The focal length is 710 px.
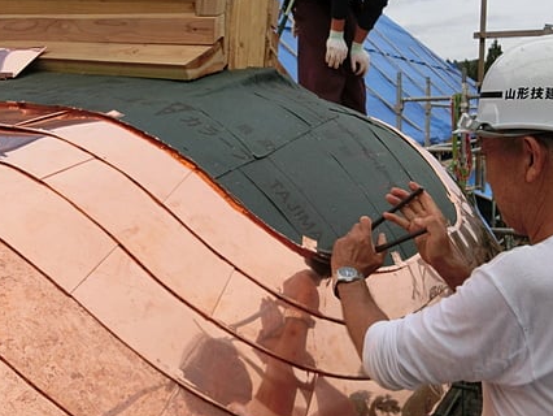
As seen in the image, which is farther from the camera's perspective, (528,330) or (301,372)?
(301,372)

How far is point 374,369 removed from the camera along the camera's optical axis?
1.72 m

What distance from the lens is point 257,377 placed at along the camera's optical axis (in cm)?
201

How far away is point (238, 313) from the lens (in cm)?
213

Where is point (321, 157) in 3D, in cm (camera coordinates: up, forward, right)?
(22, 306, 19)

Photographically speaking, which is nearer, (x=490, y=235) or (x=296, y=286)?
(x=296, y=286)

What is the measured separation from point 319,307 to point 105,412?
816 mm

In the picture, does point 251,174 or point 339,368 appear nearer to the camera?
point 339,368

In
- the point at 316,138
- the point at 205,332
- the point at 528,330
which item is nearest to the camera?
the point at 528,330

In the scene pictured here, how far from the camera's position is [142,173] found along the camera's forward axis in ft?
7.81

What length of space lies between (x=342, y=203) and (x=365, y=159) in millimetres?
511

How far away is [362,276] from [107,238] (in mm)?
757

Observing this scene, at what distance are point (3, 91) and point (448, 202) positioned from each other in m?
2.17

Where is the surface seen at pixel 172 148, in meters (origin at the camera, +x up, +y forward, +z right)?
(0.21, 2.57, -0.37)

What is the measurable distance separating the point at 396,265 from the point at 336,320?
0.52 meters

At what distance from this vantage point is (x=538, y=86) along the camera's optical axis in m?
1.69

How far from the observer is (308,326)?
2.24 metres

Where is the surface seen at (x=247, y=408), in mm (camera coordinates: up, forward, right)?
(-549, 1933, -79)

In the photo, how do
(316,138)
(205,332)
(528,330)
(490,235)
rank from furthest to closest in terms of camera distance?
(490,235)
(316,138)
(205,332)
(528,330)

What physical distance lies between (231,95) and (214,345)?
1.50 m

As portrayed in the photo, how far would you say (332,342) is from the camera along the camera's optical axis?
225 centimetres

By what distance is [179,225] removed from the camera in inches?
89.1

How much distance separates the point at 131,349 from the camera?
1.89 meters
